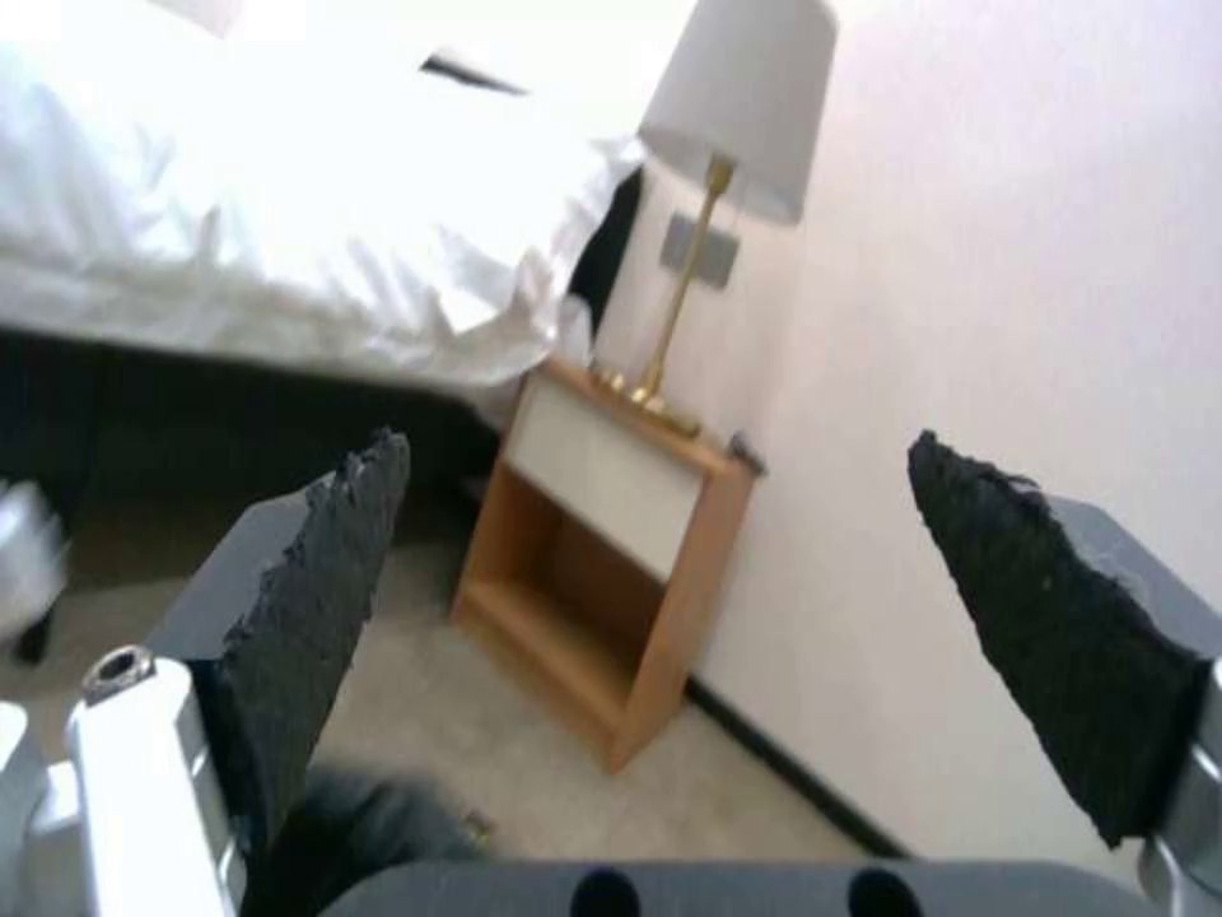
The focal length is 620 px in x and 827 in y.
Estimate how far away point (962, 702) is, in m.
1.136
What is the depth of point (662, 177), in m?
1.460
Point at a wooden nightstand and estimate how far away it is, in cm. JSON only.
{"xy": [609, 520], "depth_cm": 103.5}
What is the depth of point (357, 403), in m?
0.951
